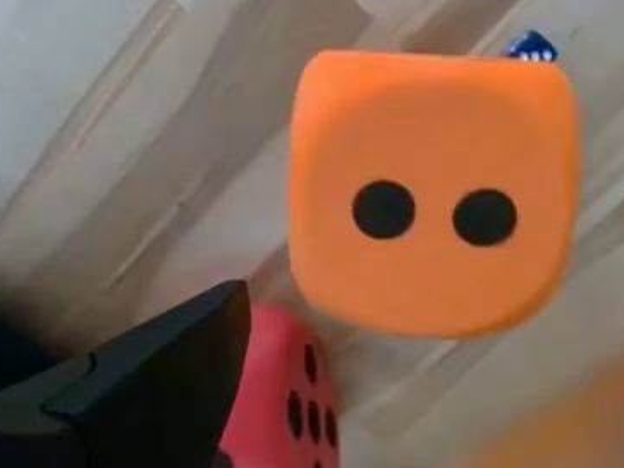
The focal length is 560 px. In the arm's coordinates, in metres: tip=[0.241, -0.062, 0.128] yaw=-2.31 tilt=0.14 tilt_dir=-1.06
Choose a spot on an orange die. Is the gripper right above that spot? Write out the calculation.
Orange die: at (435, 190)
Going straight down, the gripper lands at: (420, 249)
Error right in the image ≈ 0.004 m
Error up in the image ≈ 0.017 m
Image right, in the arm's axes = (cos(yaw), sin(yaw)) = (cos(-2.31), sin(-2.31)) = (-0.674, -0.739)
Image up, in the arm's axes = (-sin(yaw), cos(yaw)) = (0.739, -0.674)
Move = error right × image right + error up × image up = 0.004 × (-0.674, -0.739) + 0.017 × (0.739, -0.674) = (0.010, -0.014) m
New position = tip + move = (0.241, -0.062) + (0.010, -0.014) = (0.251, -0.076) m
Distance to move = √(0.010² + (-0.014)²) = 0.017 m
Lined up (within 0.02 m)? 0.017 < 0.02, so yes
